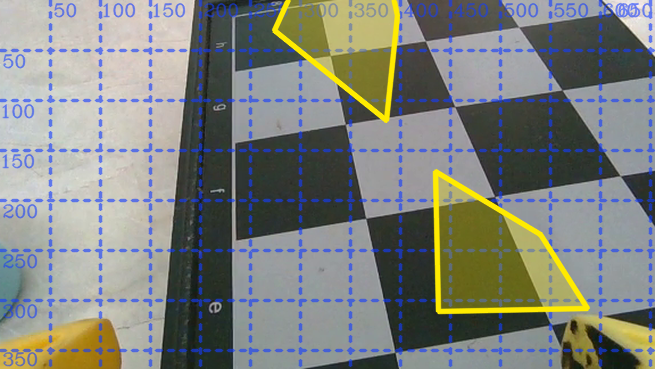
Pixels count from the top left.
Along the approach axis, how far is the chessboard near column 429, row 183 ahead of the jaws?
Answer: 5.8 centimeters
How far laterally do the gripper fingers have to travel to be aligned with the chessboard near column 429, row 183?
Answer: Right 2.9 centimeters
